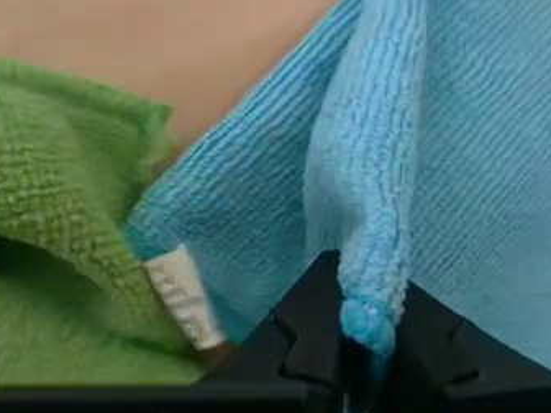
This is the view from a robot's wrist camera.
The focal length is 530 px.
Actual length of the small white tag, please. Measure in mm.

23 mm.

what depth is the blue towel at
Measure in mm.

134 mm.

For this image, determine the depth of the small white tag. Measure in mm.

111 mm.

